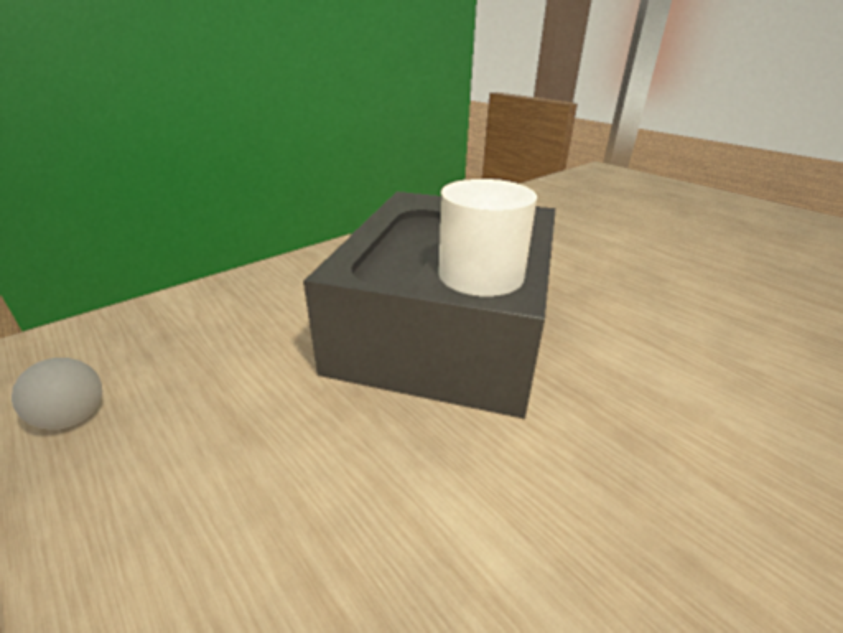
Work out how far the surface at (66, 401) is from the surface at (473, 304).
223 millimeters
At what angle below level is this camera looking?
33 degrees
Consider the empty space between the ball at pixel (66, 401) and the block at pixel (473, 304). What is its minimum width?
121 millimeters
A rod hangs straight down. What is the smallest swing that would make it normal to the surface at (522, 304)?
0 degrees
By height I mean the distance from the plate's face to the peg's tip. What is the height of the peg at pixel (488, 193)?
49 millimeters
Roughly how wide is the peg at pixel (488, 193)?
50 millimeters
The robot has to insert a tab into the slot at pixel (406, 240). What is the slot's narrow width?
43 millimeters
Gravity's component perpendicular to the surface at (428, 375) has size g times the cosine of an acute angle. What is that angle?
90 degrees
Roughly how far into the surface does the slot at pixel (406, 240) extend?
6 millimeters
